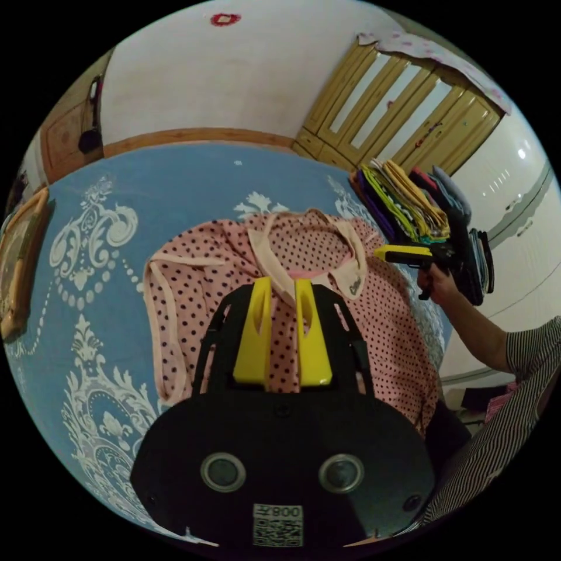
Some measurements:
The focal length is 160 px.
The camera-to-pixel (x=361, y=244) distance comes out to 18.6 inches.
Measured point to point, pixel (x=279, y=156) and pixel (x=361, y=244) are 19.1 inches apart.
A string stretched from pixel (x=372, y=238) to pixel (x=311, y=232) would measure 10.9 inches.
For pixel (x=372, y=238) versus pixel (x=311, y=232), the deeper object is pixel (x=372, y=238).
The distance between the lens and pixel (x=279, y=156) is 21.7 inches.
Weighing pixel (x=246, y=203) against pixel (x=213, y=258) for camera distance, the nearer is pixel (x=213, y=258).
